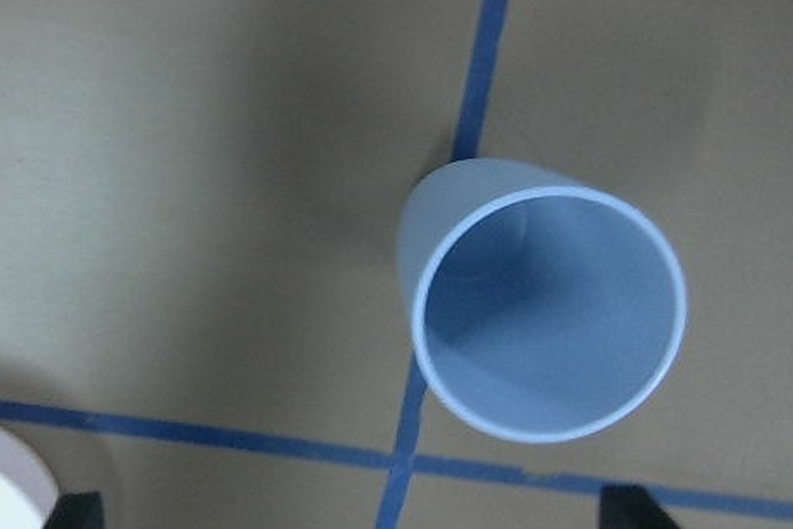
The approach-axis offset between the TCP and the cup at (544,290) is 5.7 in.
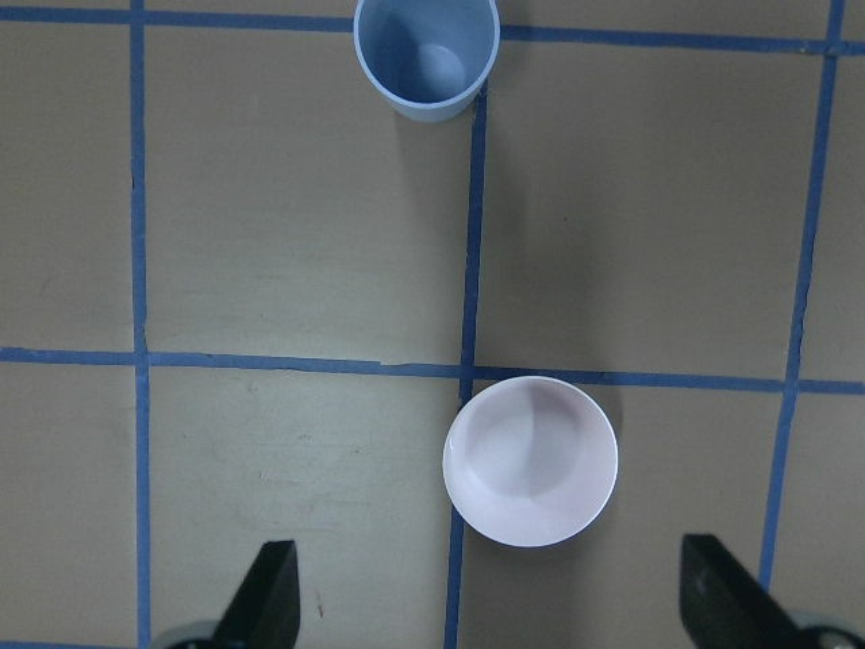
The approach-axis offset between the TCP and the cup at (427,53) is 11.9 in.
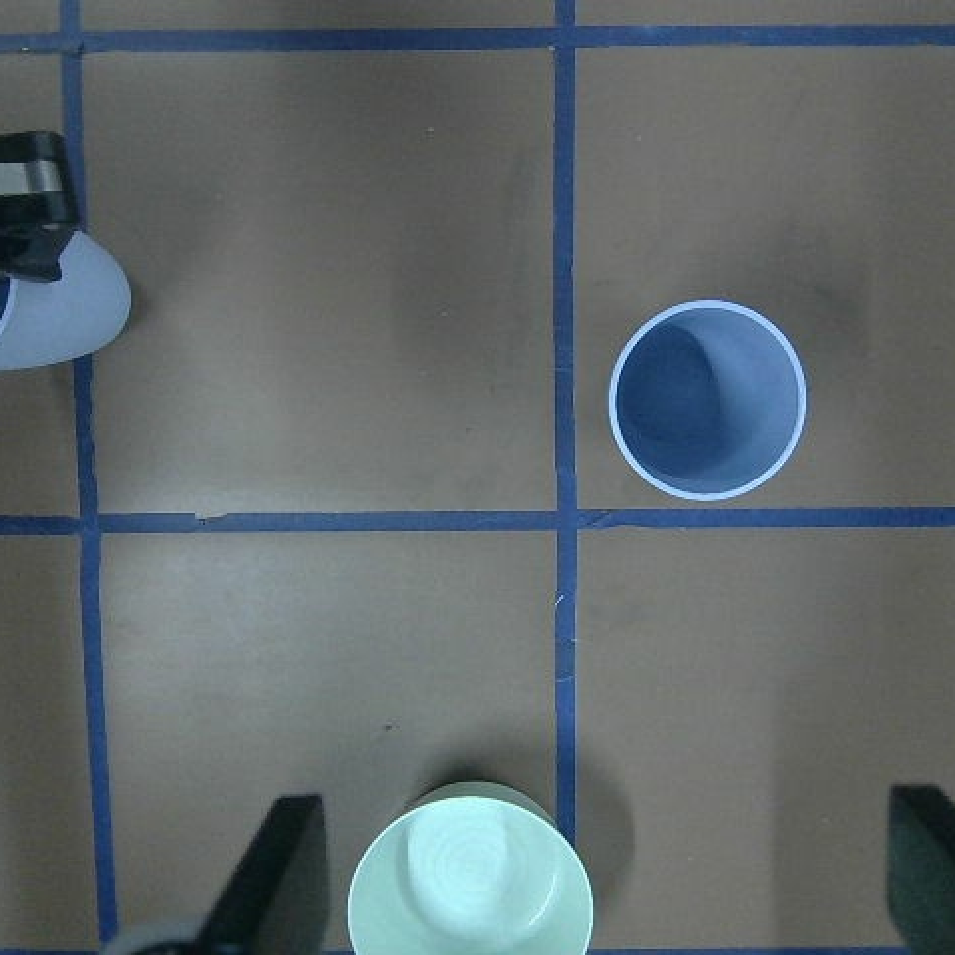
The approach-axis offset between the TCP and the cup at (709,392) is 12.4 in.
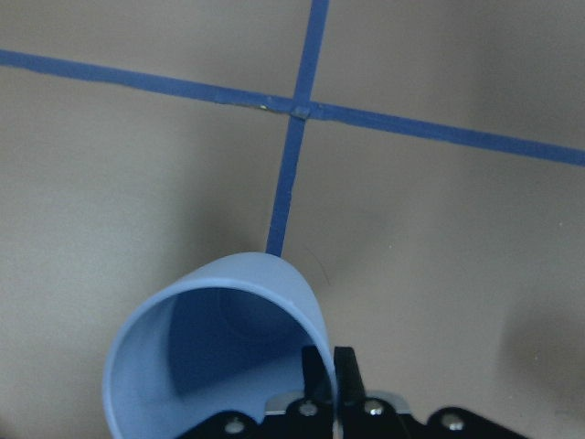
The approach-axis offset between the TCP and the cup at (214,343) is 2.2 in.
